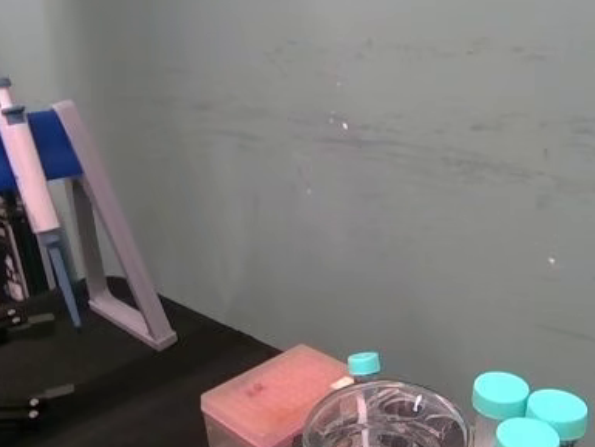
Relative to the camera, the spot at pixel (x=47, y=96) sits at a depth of 64.1 inches.
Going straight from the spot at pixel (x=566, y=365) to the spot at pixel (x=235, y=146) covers 25.9 inches.
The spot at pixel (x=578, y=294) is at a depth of 27.8 inches.
